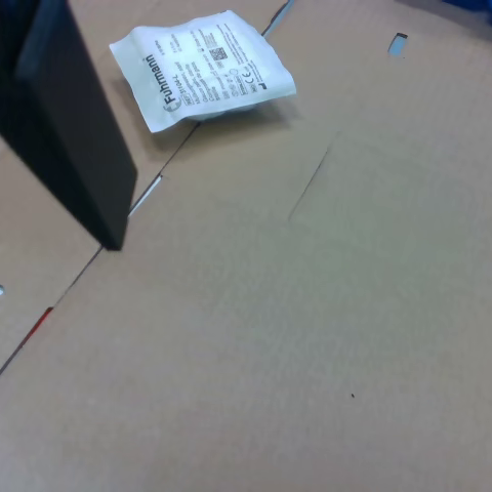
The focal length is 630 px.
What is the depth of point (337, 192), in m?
0.351
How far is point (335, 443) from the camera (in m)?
0.263
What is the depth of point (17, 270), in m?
0.287
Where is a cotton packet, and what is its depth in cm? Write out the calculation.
Position in the image: (201, 67)
Edge pixels: (129, 84), (270, 47)
Span in the image = sqrt((270 - 129)**2 + (84 - 47)**2) = 146 px
Actual span ~ 8.3 cm
Depth = focal length * actual span / span in the image = 630 * 8.3 / 146 = 35.8 cm
